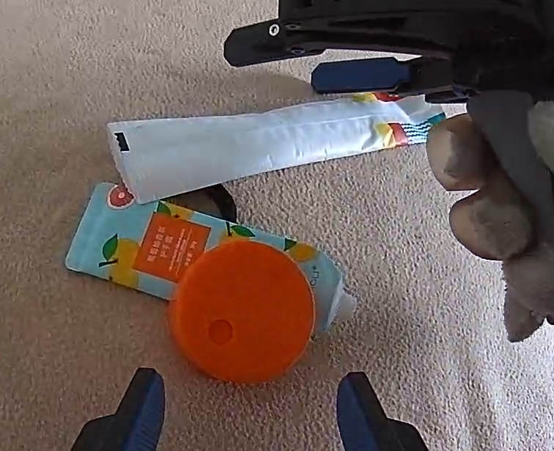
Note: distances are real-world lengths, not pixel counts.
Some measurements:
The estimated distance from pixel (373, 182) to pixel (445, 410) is 11.3 centimeters.
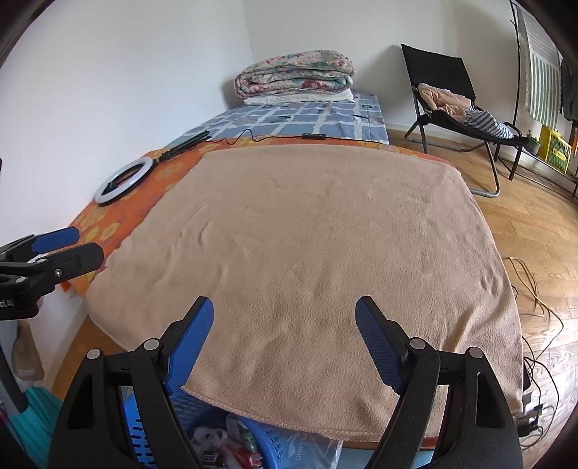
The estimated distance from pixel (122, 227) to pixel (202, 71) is 110.5 centimeters.
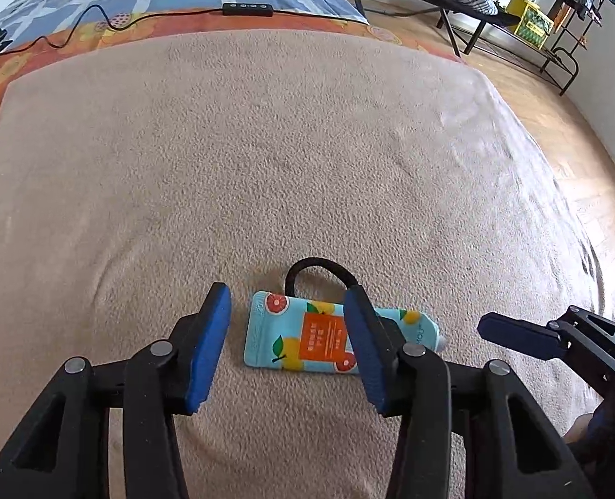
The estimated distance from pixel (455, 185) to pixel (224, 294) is 20.1 centimeters.
